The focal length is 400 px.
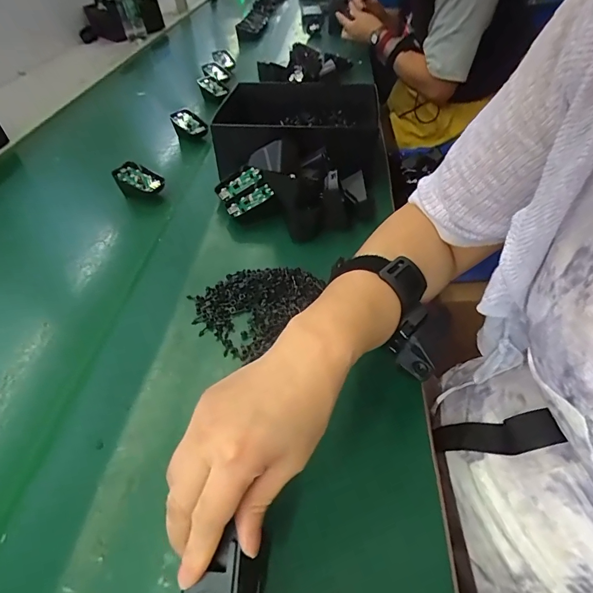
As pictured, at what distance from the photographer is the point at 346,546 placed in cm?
26.6

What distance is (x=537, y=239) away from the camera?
23.0cm

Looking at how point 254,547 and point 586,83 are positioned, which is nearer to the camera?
point 586,83

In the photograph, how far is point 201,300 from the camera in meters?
0.420

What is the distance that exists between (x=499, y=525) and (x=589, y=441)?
129 millimetres

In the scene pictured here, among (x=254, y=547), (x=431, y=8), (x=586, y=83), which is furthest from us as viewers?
(x=431, y=8)

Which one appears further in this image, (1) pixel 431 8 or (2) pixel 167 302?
(1) pixel 431 8

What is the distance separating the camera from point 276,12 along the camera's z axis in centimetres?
121.9

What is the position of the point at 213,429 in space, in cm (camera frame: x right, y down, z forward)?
(-4.4, 7.1, 21.2)

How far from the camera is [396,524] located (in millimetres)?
276

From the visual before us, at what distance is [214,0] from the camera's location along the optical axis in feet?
4.705

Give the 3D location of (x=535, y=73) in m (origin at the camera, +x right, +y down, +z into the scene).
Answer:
(0.140, -0.130, 0.233)

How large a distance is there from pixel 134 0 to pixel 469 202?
1.249 metres

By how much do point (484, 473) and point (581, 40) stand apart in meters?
0.282

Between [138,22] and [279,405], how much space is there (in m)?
1.224

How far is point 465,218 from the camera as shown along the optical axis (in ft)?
0.978

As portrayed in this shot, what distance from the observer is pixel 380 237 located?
34.6cm

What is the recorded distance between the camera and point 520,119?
242 mm

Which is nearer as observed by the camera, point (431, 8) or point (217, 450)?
point (217, 450)

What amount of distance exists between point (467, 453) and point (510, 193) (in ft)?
0.665

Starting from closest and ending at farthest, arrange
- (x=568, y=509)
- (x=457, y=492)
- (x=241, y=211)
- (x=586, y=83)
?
(x=586, y=83)
(x=568, y=509)
(x=457, y=492)
(x=241, y=211)

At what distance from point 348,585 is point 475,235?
25.7 cm

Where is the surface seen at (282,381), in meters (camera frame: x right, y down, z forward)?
(-0.008, 0.048, 0.226)
